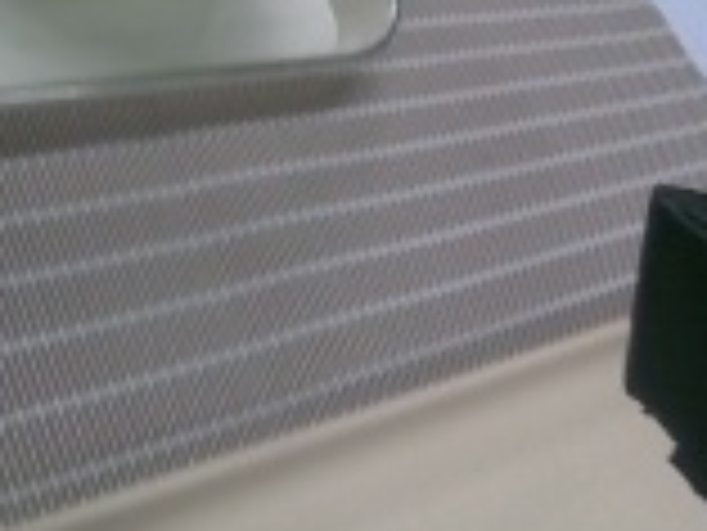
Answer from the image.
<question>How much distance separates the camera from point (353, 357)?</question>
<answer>21.3 centimeters</answer>
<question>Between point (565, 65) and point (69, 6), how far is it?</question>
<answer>16.5 centimeters</answer>
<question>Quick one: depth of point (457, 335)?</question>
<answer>23.3 centimeters</answer>
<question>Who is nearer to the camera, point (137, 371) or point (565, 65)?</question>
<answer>point (137, 371)</answer>
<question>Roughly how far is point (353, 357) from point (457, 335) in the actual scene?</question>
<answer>3.1 centimeters</answer>
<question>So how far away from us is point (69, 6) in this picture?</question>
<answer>21.1 centimeters</answer>
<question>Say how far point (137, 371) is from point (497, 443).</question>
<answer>8.1 centimeters</answer>
